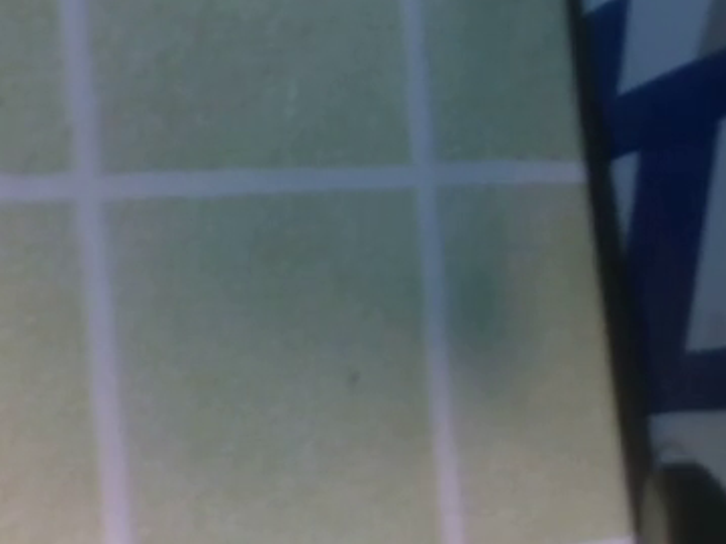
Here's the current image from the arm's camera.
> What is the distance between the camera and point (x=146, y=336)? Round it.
13 cm.
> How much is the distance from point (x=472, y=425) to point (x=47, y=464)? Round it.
5 cm.
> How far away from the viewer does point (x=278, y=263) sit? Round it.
14 cm.
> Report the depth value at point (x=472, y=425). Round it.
14 cm.
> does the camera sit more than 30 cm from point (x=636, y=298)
Nope.
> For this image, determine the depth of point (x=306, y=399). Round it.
14 cm.
